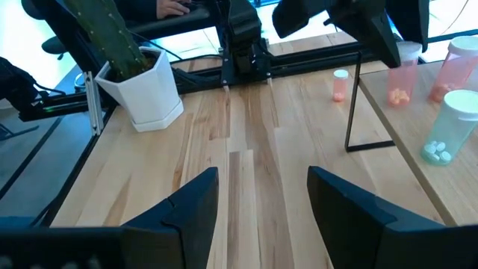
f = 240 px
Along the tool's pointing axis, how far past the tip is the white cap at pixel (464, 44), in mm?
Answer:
136 mm in the pointing direction.
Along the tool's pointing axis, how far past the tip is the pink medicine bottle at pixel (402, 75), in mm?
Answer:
150 mm in the pointing direction.
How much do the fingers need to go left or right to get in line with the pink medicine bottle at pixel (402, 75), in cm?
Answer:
It comes to 14.8 cm to the right.
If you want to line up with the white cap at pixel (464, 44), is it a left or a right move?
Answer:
I'd say right.
